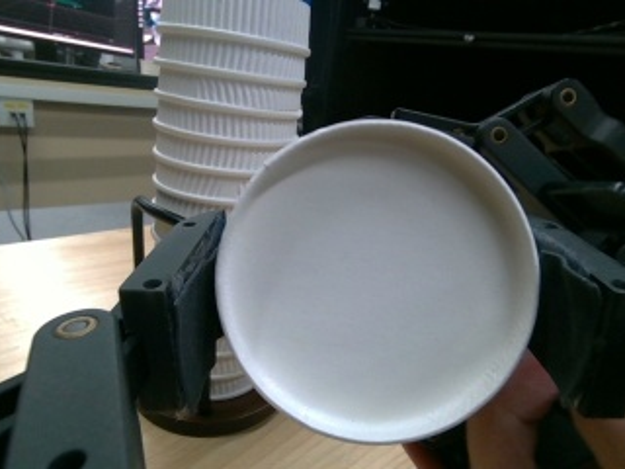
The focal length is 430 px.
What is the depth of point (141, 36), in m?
1.782
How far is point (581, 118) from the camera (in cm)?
14.6
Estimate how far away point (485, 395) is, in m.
0.079
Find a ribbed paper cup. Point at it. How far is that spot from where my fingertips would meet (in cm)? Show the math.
Where the fingertips would meet: pixel (356, 262), depth ~ 11.4 cm
Ribbed paper cup: pixel (211, 47), depth ~ 19.1 cm
Ahead = object depth - fingertip depth = 19.1 - 11.4 = 7.7 cm
Right of the fingertips ~ -5.9 cm
Down from the fingertips ~ -9.2 cm
Distance = sqrt(ahead**2 + right**2 + down**2) = sqrt(7.7**2 + (-5.9)**2 + (-9.2)**2) = 13.4 cm
